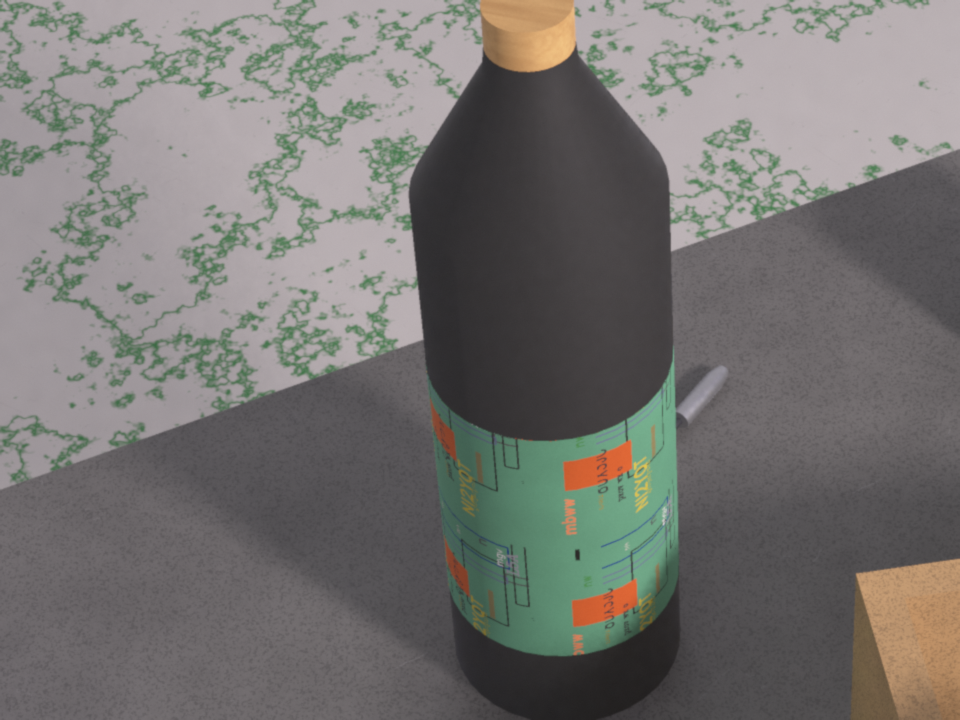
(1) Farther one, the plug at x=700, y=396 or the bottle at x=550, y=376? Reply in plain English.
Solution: The plug is further.
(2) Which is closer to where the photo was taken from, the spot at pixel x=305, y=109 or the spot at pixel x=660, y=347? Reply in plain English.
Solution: the spot at pixel x=660, y=347
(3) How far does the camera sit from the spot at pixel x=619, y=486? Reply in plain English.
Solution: Roughly 3.6ft from the viewpoint.
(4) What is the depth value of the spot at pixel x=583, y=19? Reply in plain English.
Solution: About 8.8ft.
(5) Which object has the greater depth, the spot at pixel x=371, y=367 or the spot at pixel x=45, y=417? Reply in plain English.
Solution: The spot at pixel x=45, y=417 is more distant.
